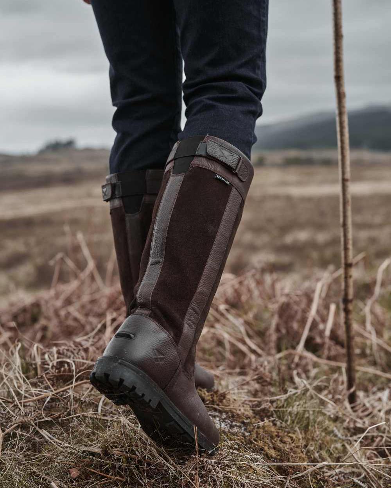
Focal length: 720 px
Query: I'm wondering whether the boot shaft @ (192,237) is less wide than 0.06 m. Return a boolean.
Result: false
Query: Between the black elastic gusset @ (185,150) and the lugged tread sole @ (147,404), what's the distance in m? Leave out the unit.
Result: 0.371
Query: I'd like the real length of the black elastic gusset @ (185,150), please. I need it in m. Leave out the unit.
Result: 0.065
Query: Length of the boot shaft @ (192,237) (longest side) in m? Leave out the unit.
Result: 0.342
